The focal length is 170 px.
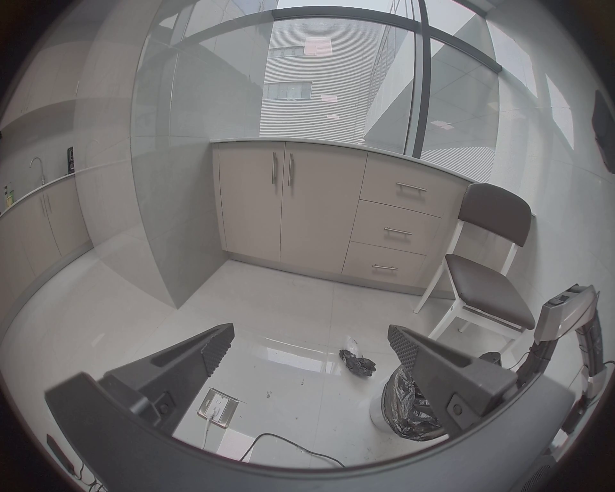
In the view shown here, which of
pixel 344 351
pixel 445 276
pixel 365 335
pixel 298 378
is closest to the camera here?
pixel 298 378

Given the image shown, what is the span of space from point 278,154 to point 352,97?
0.800 m

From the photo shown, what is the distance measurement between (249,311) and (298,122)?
1314 millimetres

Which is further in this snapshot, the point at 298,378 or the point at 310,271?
the point at 310,271

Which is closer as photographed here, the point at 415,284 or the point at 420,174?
the point at 420,174

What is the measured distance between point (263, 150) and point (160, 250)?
653 mm

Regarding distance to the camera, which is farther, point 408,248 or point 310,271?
point 310,271

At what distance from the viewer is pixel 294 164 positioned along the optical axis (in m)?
0.726

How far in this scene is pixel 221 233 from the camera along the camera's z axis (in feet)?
3.244

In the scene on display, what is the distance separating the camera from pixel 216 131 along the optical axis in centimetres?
72.3

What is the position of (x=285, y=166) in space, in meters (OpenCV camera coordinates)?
(-0.102, -0.376, 0.738)

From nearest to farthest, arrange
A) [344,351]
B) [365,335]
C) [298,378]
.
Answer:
1. [298,378]
2. [344,351]
3. [365,335]

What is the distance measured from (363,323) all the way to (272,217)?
0.737 meters

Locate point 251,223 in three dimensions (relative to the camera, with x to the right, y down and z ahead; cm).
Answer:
(-32.0, -12.8, 91.6)

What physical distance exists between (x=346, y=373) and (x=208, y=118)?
4.394 ft

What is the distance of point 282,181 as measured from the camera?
2.536ft

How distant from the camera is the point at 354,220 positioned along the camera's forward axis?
2.626ft

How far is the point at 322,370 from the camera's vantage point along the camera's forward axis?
56.6 cm

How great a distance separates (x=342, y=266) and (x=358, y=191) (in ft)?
1.402

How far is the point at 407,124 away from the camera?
92.2cm

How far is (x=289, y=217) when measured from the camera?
33.78 inches

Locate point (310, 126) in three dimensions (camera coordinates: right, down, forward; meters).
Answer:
(0.026, -0.893, 1.078)

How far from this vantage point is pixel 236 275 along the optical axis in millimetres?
1011
